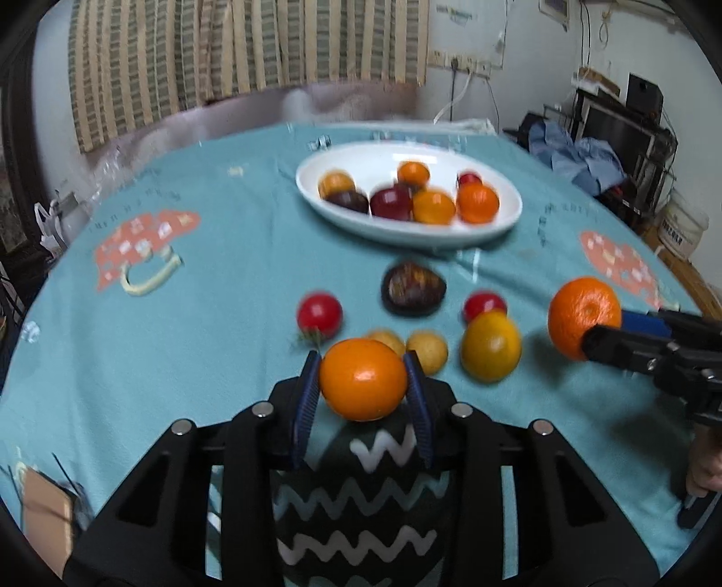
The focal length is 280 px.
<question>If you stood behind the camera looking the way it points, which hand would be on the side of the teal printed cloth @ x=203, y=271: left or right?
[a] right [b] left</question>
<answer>b</answer>
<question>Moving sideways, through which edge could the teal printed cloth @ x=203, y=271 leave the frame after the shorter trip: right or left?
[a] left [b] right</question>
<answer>a</answer>
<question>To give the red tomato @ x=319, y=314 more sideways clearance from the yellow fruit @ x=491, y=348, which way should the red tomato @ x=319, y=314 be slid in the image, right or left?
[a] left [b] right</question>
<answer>a</answer>
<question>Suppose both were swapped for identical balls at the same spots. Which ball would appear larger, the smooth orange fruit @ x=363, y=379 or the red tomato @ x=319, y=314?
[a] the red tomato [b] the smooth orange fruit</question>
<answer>b</answer>
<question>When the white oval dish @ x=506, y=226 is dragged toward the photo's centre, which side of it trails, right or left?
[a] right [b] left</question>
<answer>a</answer>
